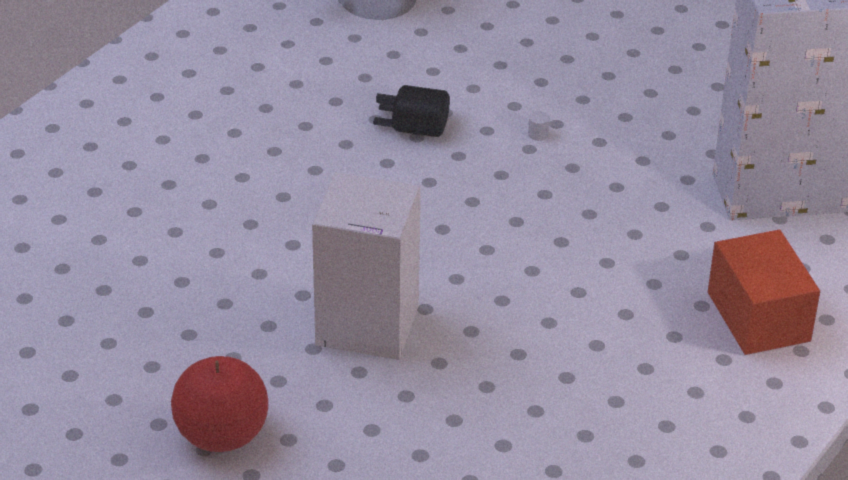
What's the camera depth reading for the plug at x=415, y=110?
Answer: 1.85 m
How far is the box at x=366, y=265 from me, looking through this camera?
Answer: 1.60 m
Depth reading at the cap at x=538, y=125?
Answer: 1.86 m
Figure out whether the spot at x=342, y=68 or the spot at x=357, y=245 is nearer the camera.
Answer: the spot at x=357, y=245
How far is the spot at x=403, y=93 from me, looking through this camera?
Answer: 1.86 m
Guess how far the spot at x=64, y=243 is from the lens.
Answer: 1.75 m
